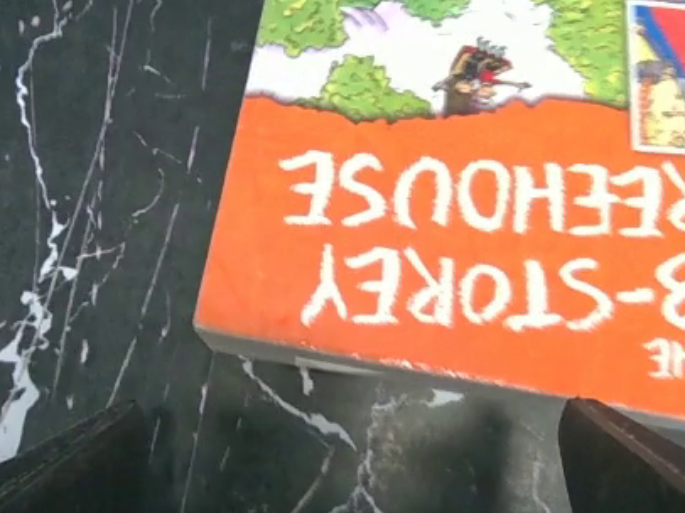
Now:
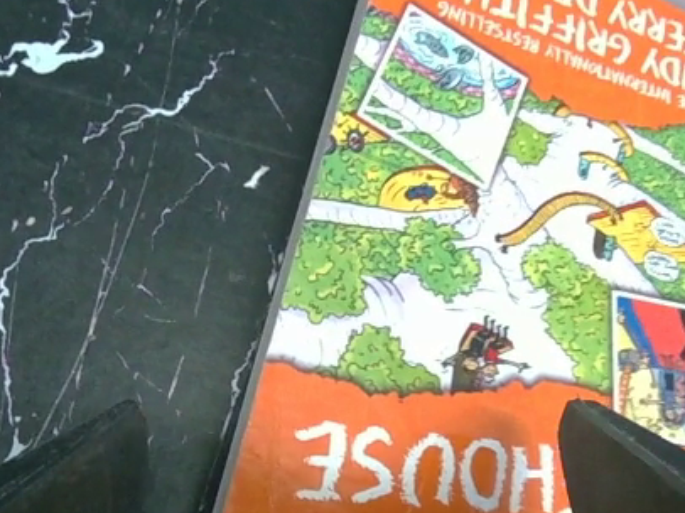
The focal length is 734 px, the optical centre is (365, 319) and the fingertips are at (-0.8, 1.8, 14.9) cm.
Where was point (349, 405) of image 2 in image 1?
[335, 134]
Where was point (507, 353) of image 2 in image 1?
[504, 74]
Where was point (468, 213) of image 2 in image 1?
out of view
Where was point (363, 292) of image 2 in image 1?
[343, 23]
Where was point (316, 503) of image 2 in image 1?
[305, 228]
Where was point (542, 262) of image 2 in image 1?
out of view
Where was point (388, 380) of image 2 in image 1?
[375, 108]
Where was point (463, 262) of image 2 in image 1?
out of view
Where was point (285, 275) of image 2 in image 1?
[261, 15]
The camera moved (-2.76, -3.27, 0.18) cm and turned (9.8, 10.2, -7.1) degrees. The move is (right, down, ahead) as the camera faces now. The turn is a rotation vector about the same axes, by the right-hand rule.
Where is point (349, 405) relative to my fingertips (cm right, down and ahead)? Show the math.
Same point in image 1: (335, 134)
Lens distortion: small
Without the rotation = (335, 134) rotated by (-9.8, -10.2, 7.1) degrees = (220, 250)
Disparity in y = 250 - 405 = -155 px
Pixels from centre = 250 - 319 = -69 px
Depth = (focal length × move down - pixels from centre × move ahead) / disparity = (734 × (-3.27) - (-69) × 0.18) / (-155) = (-2400.18 - (-12.42)) / (-155) = -2387.76 / (-155) = 15.4 cm
Right of the camera = (x - centre x) × depth / focal length = (349 - 365) × 15.4 / 734 = -0.3 cm
Down from the camera = (y - centre y) × depth / focal length = (405 - 319) × 15.4 / 734 = 1.8 cm
From the fingertips = (right, down, depth) - fingertips = (-0.3, 1.8, 15.4) - (-0.8, 1.8, 14.9) = (0.5, 0.0, 0.5) cm
Between the fingers? yes
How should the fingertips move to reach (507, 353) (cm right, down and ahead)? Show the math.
Same point in image 1: (504, 74)
Lens distortion: small
Without the rotation = (504, 74) rotated by (-9.8, -10.2, 7.1) degrees = (389, 220)
Disparity in y = 220 - 353 = -133 px
Pixels from centre = 220 - 319 = -99 px
Depth = (focal length × move down - pixels from centre × move ahead) / disparity = (734 × (-3.27) - (-99) × 0.18) / (-133) = (-2400.18 - (-17.82)) / (-133) = -2382.36 / (-133) = 17.9 cm
Right of the camera = (x - centre x) × depth / focal length = (507 - 365) × 17.9 / 734 = 3.5 cm
Down from the camera = (y - centre y) × depth / focal length = (353 - 319) × 17.9 / 734 = 0.8 cm
From the fingertips = (right, down, depth) - fingertips = (3.5, 0.8, 17.9) - (-0.8, 1.8, 14.9) = (4.3, -1.0, 3.0) cm
Between the fingers? no
